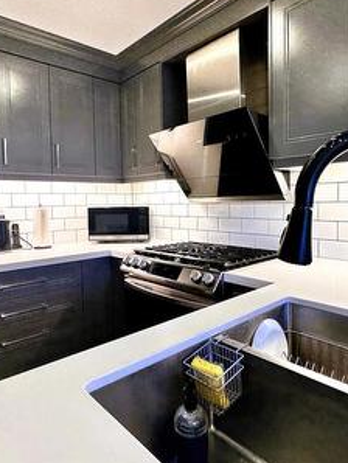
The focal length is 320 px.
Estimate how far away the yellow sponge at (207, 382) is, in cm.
65.9
